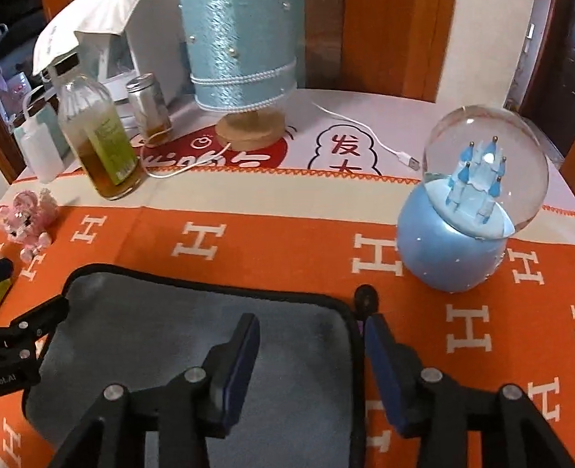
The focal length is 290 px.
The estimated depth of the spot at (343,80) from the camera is 49.5 cm.
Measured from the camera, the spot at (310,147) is 36.2 cm away.
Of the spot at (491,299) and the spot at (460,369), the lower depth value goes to the spot at (460,369).
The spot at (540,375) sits 15.2 cm from the camera.
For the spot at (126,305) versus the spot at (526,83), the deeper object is the spot at (526,83).
